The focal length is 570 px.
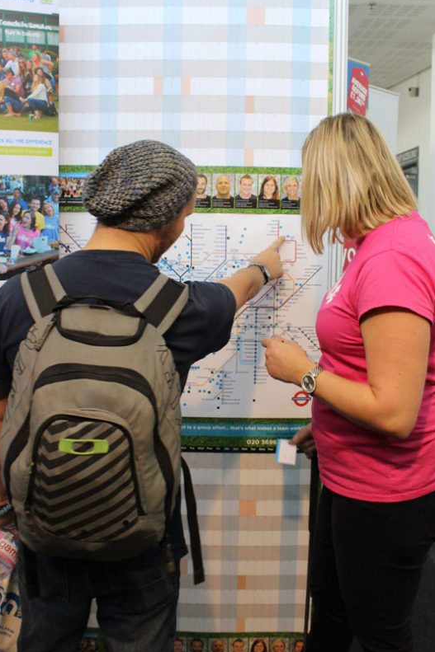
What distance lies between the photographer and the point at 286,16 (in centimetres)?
158

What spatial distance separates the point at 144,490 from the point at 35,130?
3.40 ft

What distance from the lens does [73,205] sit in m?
1.66

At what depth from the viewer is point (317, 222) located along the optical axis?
118cm

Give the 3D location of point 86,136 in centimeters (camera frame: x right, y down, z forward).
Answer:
(-38, -55, 164)

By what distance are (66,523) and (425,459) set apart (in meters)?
0.69

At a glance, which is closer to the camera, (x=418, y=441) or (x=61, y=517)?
(x=61, y=517)

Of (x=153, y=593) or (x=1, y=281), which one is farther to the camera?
(x=1, y=281)

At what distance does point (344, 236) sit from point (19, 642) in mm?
1027

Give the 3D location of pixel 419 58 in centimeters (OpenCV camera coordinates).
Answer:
(230, -306, 646)

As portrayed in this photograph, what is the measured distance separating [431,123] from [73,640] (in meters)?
6.14

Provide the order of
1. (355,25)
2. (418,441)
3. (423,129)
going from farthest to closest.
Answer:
1. (423,129)
2. (355,25)
3. (418,441)

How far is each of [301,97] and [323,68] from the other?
101 millimetres

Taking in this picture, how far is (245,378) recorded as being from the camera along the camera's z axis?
1724 millimetres

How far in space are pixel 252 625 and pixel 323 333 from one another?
114cm

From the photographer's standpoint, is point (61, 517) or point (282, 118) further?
point (282, 118)

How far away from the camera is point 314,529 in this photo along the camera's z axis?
1.62 m

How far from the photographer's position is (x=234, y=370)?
172 cm

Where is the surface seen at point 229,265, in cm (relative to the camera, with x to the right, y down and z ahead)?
(3, -18, 168)

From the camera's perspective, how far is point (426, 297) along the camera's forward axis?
991 mm

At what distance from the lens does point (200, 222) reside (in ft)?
5.44

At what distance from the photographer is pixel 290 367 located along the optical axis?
1.17 m

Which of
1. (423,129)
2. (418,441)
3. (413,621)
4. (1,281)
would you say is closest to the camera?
(418,441)
